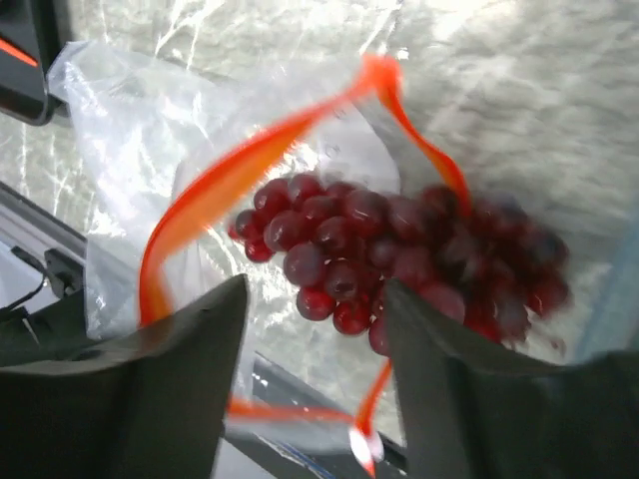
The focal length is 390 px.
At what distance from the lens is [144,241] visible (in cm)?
36.1

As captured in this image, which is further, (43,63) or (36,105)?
(36,105)

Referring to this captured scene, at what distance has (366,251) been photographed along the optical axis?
17.3 cm

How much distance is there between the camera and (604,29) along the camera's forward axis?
0.15m

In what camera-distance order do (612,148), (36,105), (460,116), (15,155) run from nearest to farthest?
(612,148)
(460,116)
(36,105)
(15,155)

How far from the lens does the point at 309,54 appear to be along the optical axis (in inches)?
8.50

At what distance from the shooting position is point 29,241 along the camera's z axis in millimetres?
483

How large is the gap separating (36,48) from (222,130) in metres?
0.17

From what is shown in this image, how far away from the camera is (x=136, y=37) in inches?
10.79

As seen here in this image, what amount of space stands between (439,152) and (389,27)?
6.6cm

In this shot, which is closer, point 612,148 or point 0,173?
point 612,148

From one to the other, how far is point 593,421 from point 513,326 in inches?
5.40

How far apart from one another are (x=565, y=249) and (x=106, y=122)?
34.3cm

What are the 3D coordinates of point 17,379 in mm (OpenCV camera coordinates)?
(-34, 16, 42)

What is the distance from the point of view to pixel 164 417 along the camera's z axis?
0.07 meters

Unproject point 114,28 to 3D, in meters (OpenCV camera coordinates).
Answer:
(-0.155, -0.152, 0.281)

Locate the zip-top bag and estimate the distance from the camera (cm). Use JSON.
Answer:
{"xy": [120, 110], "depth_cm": 31.1}

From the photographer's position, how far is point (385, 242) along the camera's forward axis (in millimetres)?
170
